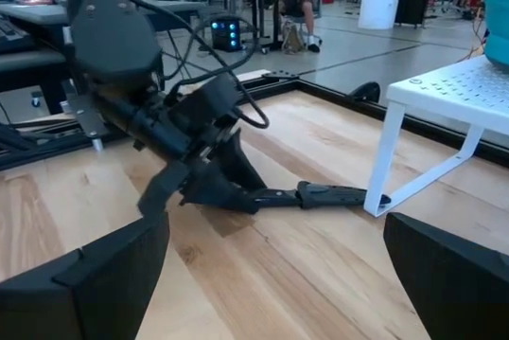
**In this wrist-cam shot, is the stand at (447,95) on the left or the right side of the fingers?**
Right

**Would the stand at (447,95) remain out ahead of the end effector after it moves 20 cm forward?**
No

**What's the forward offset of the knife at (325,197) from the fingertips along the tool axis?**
About 204 mm

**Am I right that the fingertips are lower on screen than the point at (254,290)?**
No

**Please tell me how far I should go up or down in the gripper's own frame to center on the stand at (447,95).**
30 mm up

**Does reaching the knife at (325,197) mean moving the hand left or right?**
Right

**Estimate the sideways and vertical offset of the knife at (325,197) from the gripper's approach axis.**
71 mm right; 84 mm down

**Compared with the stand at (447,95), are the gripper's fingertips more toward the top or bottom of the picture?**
Bottom

